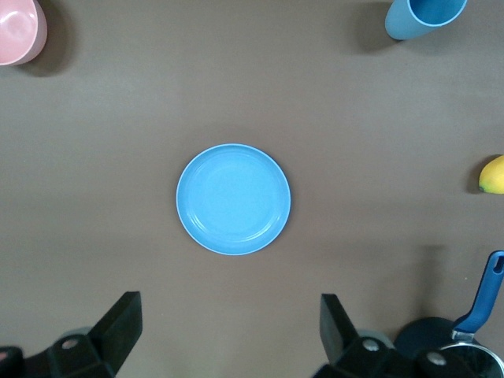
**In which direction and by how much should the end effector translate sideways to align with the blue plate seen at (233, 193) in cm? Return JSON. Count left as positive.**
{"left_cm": 2.2}

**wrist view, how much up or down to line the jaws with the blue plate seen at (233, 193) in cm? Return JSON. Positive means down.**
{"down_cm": -1.0}

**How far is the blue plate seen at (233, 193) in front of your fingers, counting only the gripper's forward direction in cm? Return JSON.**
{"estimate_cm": 38.1}

